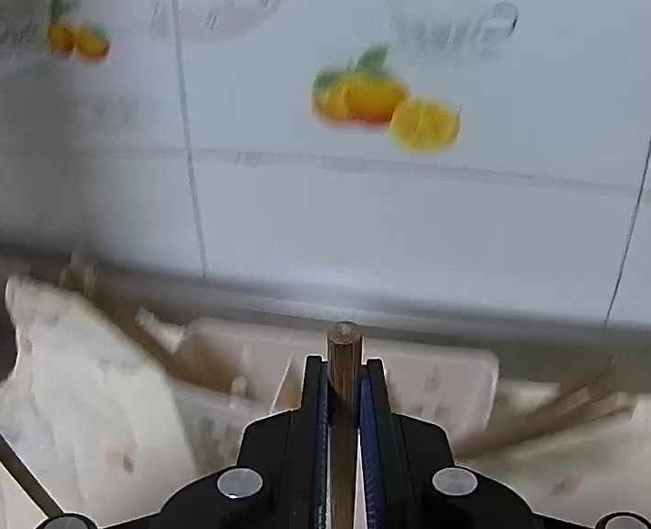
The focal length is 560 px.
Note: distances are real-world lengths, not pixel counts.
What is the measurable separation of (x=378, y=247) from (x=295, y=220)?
0.07 metres

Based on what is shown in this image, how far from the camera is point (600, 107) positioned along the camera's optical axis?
321 mm

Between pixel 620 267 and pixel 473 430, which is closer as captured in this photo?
pixel 473 430

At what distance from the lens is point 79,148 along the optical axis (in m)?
0.44

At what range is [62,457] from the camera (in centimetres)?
43.0

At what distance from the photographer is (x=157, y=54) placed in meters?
0.38

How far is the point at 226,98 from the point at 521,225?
22.9 centimetres

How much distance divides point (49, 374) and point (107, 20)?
0.33m

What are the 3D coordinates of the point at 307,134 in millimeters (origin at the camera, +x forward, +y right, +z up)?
(385, -13, 91)

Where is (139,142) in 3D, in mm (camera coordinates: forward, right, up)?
(424, -149, 96)

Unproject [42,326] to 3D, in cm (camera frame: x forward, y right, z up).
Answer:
(50.2, -27.8, -6.3)

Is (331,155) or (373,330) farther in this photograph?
(373,330)

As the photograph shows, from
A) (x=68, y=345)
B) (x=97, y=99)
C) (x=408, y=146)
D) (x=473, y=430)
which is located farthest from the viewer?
(x=68, y=345)

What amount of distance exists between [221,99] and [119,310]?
0.18 meters

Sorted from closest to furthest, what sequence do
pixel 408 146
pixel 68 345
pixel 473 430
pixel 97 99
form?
1. pixel 473 430
2. pixel 408 146
3. pixel 97 99
4. pixel 68 345

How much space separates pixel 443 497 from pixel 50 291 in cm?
48.0

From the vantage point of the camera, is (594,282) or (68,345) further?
(68,345)

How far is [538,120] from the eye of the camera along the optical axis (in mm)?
338

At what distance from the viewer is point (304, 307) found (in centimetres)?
44.5

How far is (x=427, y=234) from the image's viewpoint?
0.40 m

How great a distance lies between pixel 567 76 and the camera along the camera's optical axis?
0.32 meters

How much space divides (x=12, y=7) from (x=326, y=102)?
28.7 centimetres

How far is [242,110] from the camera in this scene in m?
0.39
